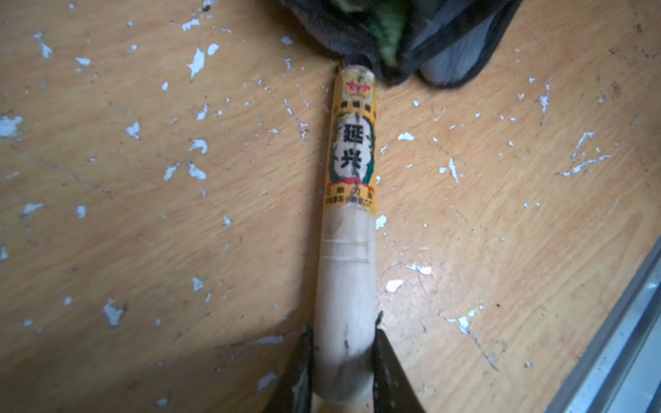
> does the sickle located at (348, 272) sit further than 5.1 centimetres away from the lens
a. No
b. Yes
b
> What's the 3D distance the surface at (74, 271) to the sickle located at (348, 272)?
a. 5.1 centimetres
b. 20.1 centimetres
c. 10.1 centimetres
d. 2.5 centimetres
c
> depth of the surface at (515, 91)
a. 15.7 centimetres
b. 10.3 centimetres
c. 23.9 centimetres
a
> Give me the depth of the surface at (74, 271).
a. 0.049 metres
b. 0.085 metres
b
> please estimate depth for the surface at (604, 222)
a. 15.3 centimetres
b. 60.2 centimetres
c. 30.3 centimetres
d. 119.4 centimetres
a
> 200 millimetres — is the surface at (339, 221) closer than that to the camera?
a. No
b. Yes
b
